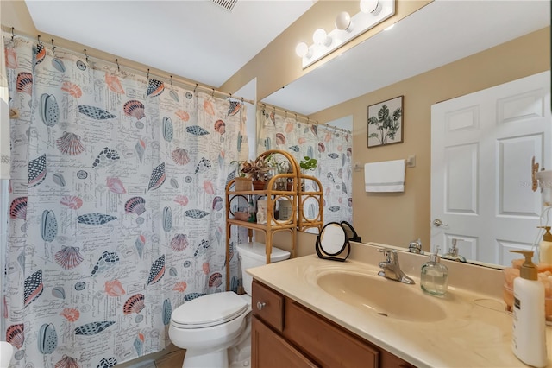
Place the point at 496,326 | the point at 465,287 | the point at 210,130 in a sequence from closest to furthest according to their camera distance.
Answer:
the point at 496,326 < the point at 465,287 < the point at 210,130

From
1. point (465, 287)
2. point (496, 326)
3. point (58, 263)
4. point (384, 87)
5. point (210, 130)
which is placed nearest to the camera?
point (496, 326)

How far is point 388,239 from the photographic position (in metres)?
1.06

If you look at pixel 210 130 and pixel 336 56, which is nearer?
pixel 336 56

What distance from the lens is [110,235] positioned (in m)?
1.44

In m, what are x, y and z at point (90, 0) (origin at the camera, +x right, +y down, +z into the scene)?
(-1.16, -1.15, 1.39)

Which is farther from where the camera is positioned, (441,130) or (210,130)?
(210,130)

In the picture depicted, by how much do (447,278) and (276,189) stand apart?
3.18 ft

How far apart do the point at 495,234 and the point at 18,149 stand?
2.22m

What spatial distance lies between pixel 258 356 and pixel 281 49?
1890 millimetres

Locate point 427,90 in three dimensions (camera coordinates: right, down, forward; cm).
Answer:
(64, -39, 93)

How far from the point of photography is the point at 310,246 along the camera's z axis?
1.38m

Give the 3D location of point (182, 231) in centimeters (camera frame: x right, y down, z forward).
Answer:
(-70, 35, 166)

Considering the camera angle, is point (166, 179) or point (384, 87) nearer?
point (384, 87)

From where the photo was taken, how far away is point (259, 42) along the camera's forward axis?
1.74m

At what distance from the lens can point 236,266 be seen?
1.91m

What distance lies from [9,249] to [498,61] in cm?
230

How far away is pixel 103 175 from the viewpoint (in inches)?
56.2

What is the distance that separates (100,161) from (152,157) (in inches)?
11.5

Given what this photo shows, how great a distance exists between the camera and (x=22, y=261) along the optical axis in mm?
1179

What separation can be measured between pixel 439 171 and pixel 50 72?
6.92ft

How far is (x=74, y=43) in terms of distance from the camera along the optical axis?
178cm

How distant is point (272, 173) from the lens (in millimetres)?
1674
